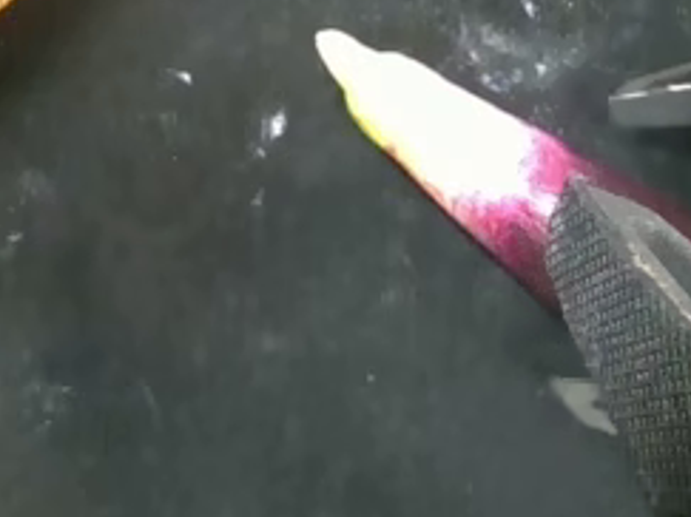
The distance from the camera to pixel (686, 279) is 112 millimeters.
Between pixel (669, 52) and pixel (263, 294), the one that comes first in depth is pixel (263, 294).
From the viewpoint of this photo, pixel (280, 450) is 286 millimeters away.
